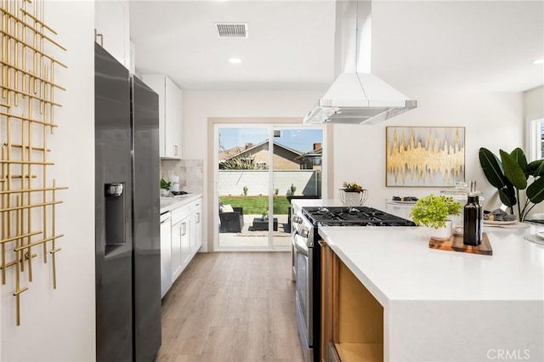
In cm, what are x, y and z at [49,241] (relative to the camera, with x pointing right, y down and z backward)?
(-71, 19, -109)

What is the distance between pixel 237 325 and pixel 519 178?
420 cm

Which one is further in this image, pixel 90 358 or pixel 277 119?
pixel 277 119

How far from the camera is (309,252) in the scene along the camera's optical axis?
6.69ft

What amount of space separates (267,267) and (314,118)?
2.30m

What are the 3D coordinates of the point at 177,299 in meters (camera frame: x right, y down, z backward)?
(-0.91, 1.13, -3.29)

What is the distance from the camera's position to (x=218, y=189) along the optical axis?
17.5 ft

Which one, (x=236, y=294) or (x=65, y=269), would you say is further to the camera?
(x=236, y=294)

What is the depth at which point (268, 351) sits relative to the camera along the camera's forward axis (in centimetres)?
234

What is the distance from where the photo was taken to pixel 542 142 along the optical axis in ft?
16.8

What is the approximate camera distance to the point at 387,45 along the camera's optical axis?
346cm

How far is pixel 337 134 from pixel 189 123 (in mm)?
2263

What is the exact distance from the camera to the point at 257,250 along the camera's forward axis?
17.4 ft

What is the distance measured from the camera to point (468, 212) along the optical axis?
1.41 metres

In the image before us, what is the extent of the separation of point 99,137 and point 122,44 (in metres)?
0.69

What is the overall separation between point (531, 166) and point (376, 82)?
12.4 ft

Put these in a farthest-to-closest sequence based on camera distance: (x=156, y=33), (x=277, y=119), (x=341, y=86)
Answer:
(x=277, y=119) → (x=156, y=33) → (x=341, y=86)

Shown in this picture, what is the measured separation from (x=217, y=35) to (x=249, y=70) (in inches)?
43.1

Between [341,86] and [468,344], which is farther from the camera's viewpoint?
[341,86]

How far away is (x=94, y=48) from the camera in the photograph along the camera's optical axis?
1.36 m

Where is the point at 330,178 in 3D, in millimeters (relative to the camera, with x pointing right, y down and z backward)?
(896, -33, -5297)

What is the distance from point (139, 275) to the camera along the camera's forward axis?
1.84 m

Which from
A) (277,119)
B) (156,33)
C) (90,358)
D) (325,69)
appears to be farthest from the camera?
(277,119)
